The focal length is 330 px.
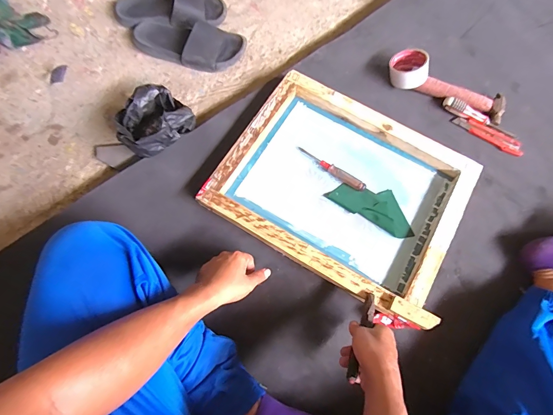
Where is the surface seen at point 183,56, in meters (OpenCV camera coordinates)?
(-0.226, -0.367, 0.811)

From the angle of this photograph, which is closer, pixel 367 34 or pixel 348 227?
pixel 348 227

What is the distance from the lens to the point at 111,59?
83.6 cm

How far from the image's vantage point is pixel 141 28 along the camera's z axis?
2.713ft

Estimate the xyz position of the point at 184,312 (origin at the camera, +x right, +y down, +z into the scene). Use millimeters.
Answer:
(-133, 152, 484)

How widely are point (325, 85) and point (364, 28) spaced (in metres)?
0.21

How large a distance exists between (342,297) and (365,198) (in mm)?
208

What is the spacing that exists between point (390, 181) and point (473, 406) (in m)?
0.42

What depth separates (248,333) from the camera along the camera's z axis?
625mm

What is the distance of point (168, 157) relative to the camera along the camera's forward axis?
71.0 cm

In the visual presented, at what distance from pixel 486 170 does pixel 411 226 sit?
0.721ft

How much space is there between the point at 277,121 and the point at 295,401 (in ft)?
1.85

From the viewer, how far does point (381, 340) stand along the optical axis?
0.48 metres

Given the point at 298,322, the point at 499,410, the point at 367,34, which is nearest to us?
the point at 499,410

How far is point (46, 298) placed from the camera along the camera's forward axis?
0.48 m

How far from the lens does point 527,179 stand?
0.71 metres

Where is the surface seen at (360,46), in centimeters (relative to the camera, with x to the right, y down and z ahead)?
(20.6, -39.3, 81.0)

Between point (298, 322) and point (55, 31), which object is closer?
point (298, 322)

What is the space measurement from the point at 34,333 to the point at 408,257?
628mm

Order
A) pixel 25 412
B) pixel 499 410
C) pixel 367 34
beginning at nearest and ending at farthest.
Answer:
pixel 25 412
pixel 499 410
pixel 367 34

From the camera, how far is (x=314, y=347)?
62.1 cm

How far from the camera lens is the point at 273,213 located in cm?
70.1
